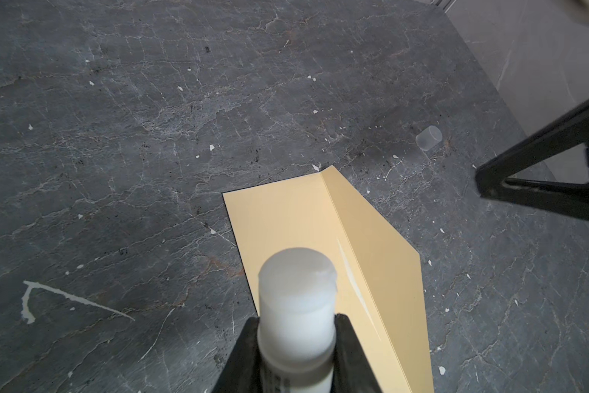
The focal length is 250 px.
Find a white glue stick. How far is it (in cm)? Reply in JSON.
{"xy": [296, 276], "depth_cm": 7.2}
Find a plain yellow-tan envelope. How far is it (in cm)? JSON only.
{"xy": [312, 212], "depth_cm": 25.9}
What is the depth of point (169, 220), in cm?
20.8
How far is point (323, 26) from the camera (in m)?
0.396
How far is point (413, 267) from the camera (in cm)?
27.6
